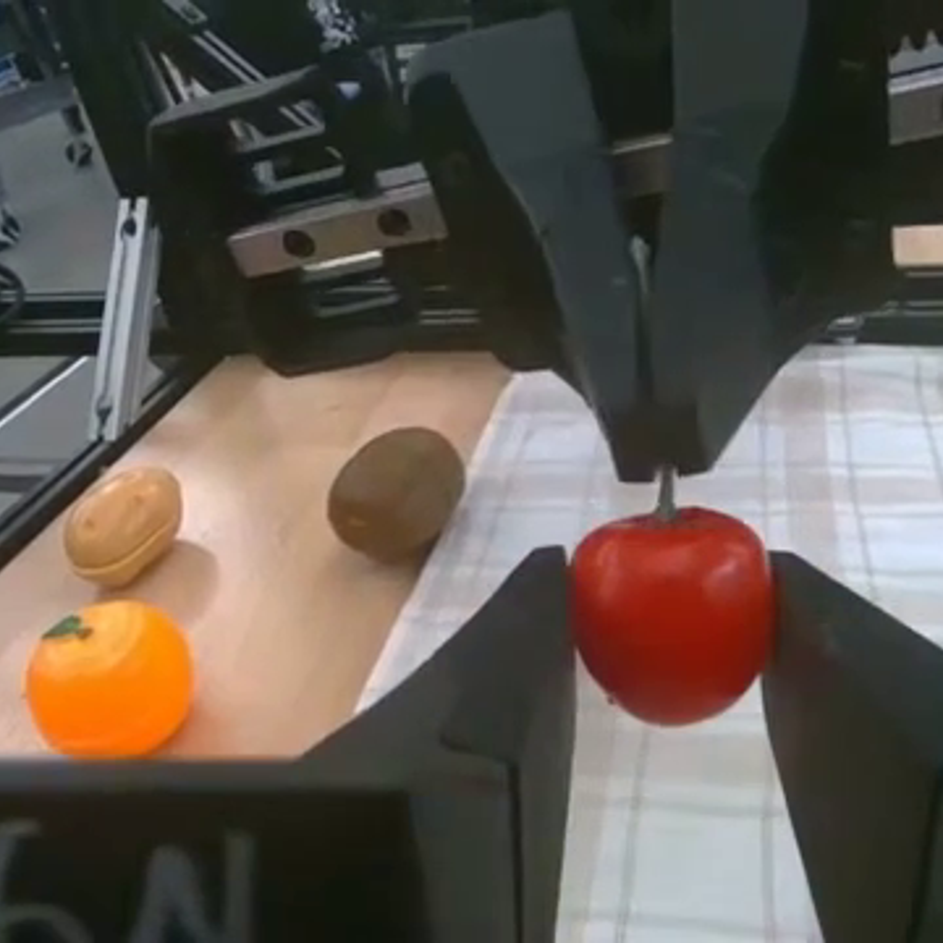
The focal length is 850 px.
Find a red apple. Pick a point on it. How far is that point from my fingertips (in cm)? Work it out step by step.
Where the fingertips would meet: pixel (654, 611), depth ≈ 10.9 cm
Red apple: pixel (669, 609), depth ≈ 8.9 cm
Forward = object depth - fingertip depth = 8.9 - 10.9 = -2.0 cm
Right of the fingertips ≈ 0.0 cm
Down from the fingertips ≈ -0.4 cm
Total distance = √(forward² + right² + down²) = √((-2.0)² + 0.0² + (-0.4)²) = 2.0 cm
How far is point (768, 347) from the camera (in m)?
0.107
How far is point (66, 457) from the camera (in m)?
0.483
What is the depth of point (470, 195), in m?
0.143
